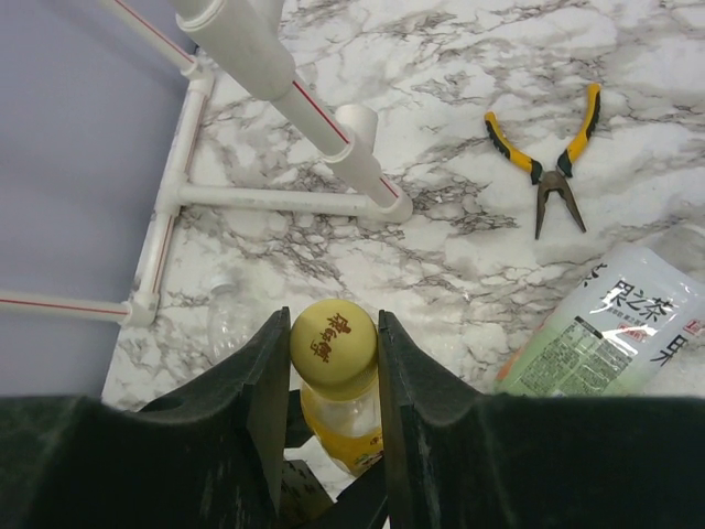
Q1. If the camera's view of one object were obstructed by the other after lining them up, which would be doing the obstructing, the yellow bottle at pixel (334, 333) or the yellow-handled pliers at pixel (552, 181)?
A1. The yellow bottle

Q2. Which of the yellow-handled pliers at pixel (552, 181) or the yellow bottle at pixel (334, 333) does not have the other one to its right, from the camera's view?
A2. The yellow-handled pliers

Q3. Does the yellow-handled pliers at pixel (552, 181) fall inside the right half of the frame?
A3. Yes

